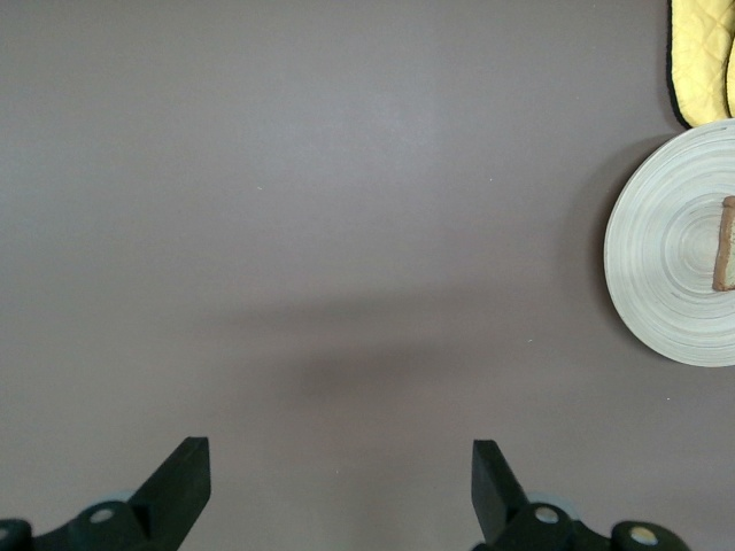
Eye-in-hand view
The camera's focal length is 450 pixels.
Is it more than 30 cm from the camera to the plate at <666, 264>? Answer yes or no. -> Yes.
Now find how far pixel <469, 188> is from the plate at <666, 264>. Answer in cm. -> 26.5 cm.
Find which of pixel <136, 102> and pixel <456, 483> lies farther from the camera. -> Pixel <456, 483>.
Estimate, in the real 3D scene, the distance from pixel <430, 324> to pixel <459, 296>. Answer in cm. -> 5.2 cm.
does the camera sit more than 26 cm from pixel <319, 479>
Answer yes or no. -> Yes.
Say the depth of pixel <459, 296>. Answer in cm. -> 56.5 cm.
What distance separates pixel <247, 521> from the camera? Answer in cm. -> 61.1 cm.
